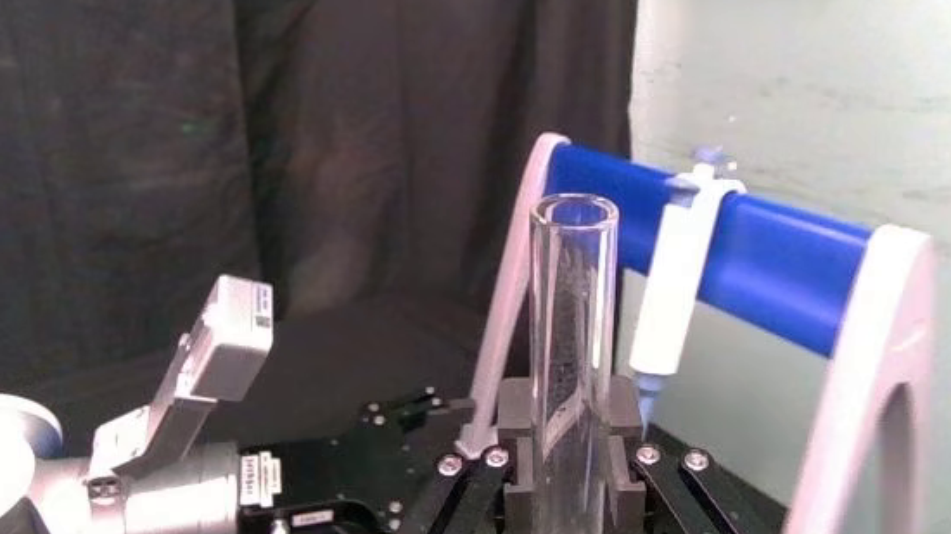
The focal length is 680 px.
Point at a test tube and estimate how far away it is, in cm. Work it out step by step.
Location: (574, 483)
Endpoints: (531, 366), (611, 366)
Apparent span = 611 - 531 = 80 px
Physical span ≈ 1.6 cm
Distance = focal length × physical span / apparent span = 680 × 1.6 / 80 = 13.6 cm
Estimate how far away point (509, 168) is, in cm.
90.0
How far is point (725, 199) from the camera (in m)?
0.41
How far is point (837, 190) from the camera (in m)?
0.75
